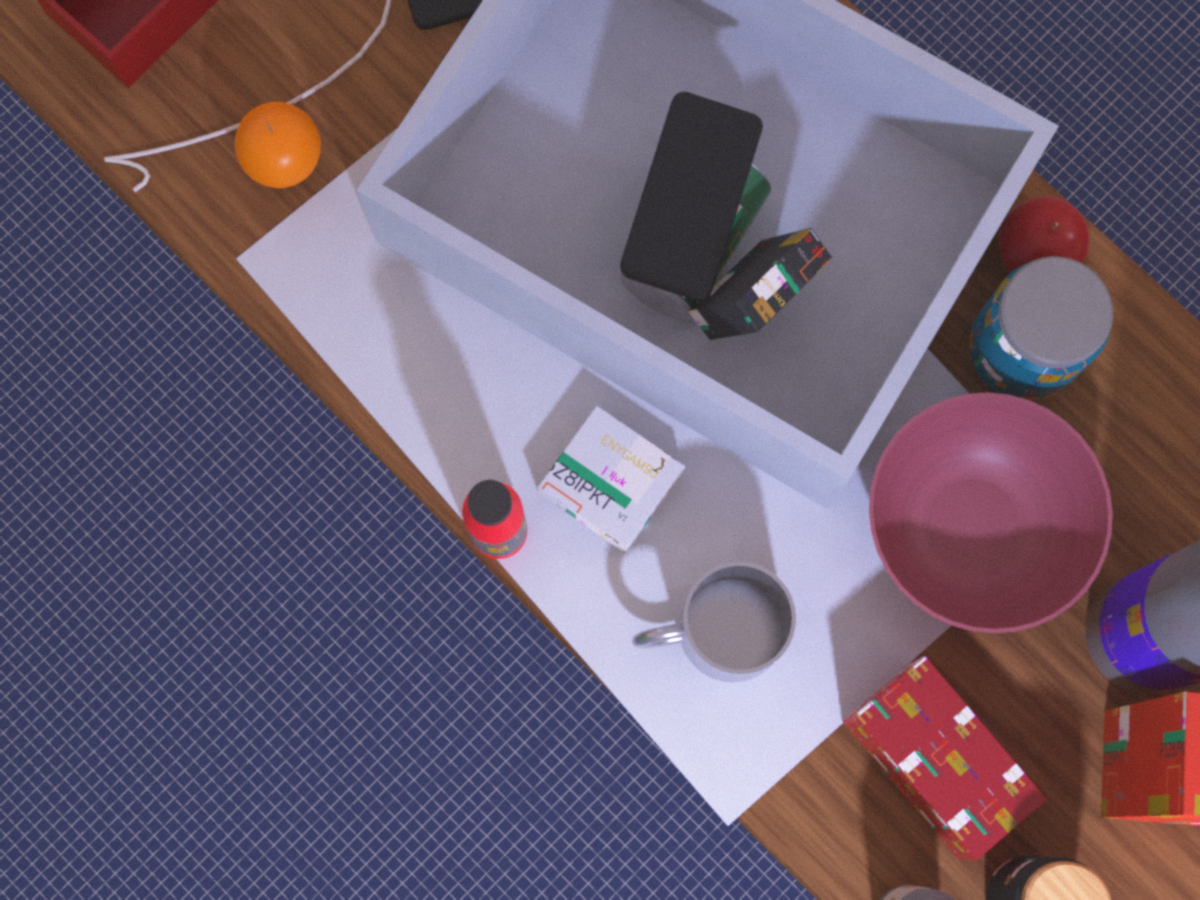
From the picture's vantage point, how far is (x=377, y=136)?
1481 mm

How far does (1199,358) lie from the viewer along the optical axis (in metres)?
1.447

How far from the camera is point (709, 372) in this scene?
4.726 feet

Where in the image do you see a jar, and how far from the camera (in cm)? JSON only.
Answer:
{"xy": [1041, 328], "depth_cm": 133.9}

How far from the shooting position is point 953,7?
2.362 meters

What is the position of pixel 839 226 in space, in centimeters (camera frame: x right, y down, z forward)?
(18.4, -17.1, 146.3)

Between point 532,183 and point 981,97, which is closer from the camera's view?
point 981,97

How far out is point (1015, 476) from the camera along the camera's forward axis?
4.661 feet

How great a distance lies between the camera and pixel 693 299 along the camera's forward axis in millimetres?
1383

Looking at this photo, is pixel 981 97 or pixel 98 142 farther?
pixel 98 142

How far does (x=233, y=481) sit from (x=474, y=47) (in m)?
0.991

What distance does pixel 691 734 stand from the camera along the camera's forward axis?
1390 millimetres

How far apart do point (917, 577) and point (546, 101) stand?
46.4 cm

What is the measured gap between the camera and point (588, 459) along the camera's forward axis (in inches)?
55.27

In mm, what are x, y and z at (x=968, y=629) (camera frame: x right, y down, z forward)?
(259, 126, 1340)

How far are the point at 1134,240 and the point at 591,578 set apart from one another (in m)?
1.157

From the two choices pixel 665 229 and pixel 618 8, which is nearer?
pixel 665 229

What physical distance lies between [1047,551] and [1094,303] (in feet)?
0.620
